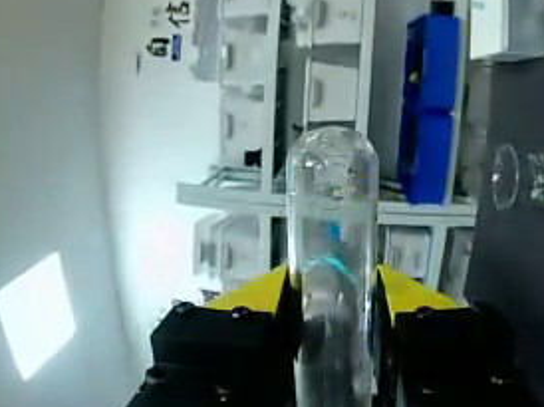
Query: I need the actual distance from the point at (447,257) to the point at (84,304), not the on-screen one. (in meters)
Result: 2.36 metres.
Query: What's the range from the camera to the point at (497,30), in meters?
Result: 0.41 metres.
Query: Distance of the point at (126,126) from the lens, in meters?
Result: 2.60 metres.
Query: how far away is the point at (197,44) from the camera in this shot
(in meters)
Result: 2.33 metres.
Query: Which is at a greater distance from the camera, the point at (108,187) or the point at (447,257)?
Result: The point at (108,187).
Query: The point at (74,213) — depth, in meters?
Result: 2.50 metres.
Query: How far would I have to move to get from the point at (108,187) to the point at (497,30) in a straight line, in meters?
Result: 2.76 metres.
